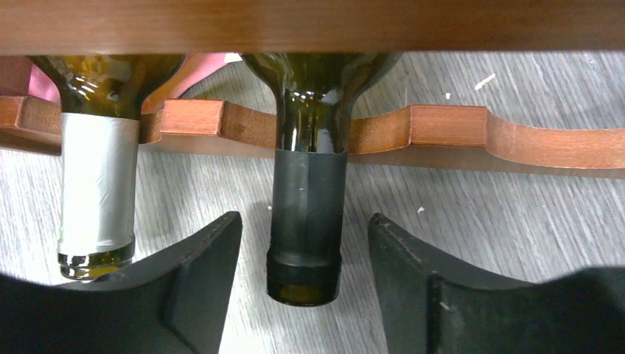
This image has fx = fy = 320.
Using the usual image convention with the origin at the top-left corner, which has a smaller row index: the scalloped rail @ (441, 136) or the bottle @ (318, 82)?
1. the scalloped rail 2. the bottle
2
Suppose the robot is aiming for the scalloped rail @ (441, 136) but is positioned above the bottle @ (318, 82) by mistake. To fix this, should it move left or right?
1. left 2. right
2
Taking min over x of the image's centre point and the scalloped rail @ (441, 136), which would be picked, the centre or the object?
1. the object 2. the centre
2
